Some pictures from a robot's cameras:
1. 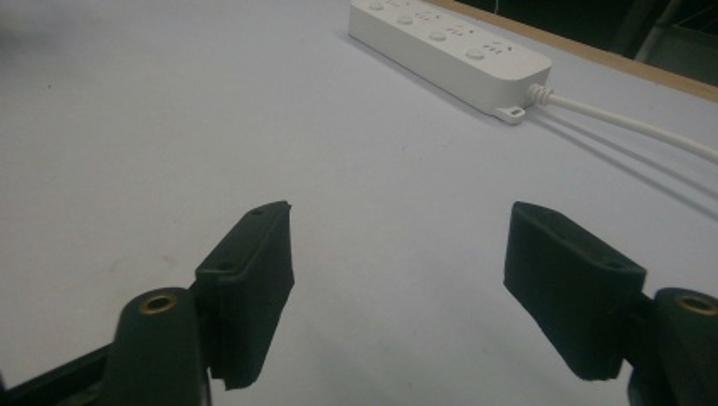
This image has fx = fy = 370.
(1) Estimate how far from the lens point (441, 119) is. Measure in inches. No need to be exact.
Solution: That's 11 inches.
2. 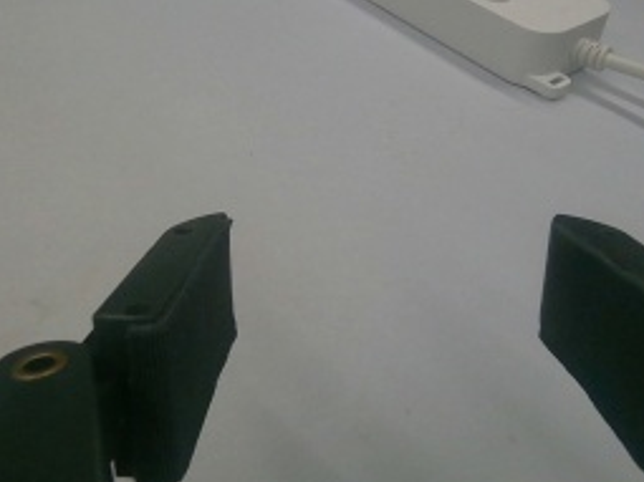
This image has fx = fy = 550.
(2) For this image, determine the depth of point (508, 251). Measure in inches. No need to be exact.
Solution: 8 inches, roughly.
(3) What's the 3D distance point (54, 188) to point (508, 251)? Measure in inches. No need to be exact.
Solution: 7 inches or so.
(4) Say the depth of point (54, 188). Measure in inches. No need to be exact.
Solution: It's about 9 inches away.
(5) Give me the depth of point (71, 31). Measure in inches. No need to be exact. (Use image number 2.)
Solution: Its depth is about 12 inches.
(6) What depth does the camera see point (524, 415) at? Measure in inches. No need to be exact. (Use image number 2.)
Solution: It's roughly 6 inches from the lens.
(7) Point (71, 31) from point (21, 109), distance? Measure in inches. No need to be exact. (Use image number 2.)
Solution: roughly 3 inches
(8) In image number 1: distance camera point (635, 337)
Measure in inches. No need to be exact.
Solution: Its depth is about 3 inches.
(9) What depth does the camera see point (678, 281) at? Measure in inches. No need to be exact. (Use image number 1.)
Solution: About 7 inches from the camera.
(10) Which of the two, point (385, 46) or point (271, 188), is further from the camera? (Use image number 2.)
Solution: It would be point (385, 46).
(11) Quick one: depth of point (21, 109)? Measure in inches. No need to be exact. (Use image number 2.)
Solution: Looks like 10 inches.
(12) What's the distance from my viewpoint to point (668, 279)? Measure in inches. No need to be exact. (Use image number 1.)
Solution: 7 inches or so.
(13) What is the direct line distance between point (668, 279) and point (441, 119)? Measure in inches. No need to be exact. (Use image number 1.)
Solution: 7 inches or so.
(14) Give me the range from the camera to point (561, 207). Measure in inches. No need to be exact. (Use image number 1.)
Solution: Point (561, 207) sits about 9 inches away.
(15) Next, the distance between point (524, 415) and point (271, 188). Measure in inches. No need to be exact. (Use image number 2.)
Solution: Somewhere around 5 inches.
